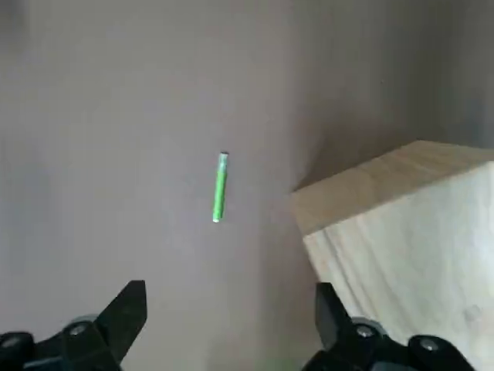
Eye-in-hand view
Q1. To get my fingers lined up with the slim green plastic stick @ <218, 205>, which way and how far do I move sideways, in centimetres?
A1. 5.5 left

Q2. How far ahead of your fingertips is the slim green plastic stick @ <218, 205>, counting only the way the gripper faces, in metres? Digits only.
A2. 0.417

